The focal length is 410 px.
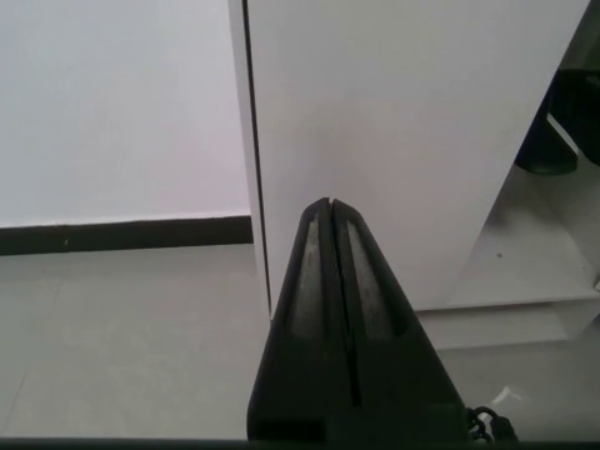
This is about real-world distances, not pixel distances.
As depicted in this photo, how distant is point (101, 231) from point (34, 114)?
9.04 inches

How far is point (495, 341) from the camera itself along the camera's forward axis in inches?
25.04

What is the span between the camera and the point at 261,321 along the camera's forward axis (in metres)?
0.67

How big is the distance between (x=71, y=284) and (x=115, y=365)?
0.19 metres

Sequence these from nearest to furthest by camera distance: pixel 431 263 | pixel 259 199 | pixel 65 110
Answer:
pixel 259 199
pixel 431 263
pixel 65 110

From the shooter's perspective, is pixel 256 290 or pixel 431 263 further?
pixel 256 290

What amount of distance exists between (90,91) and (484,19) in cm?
51.0

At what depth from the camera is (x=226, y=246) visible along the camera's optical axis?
78.3cm

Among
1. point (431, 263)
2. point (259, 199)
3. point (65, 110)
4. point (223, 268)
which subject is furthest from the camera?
point (223, 268)

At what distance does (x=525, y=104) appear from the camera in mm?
334

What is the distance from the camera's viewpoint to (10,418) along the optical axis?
1.875ft

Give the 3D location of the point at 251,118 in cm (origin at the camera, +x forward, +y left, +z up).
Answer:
(30.8, 3.6, 8.0)

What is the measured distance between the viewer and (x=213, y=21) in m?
0.52

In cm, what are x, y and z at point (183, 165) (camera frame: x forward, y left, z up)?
(66.6, 18.9, 9.6)

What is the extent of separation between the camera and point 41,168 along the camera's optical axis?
0.65 metres

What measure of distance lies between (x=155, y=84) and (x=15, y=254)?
0.46m

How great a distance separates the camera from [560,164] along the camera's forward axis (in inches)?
16.35

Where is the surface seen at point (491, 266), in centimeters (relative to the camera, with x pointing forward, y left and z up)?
(59.0, -27.4, -6.0)

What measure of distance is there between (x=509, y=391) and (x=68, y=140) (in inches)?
29.88

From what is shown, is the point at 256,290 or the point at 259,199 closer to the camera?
the point at 259,199

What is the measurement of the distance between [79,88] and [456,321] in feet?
2.15

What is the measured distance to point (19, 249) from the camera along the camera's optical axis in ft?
2.47

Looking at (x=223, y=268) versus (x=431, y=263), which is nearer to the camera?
(x=431, y=263)
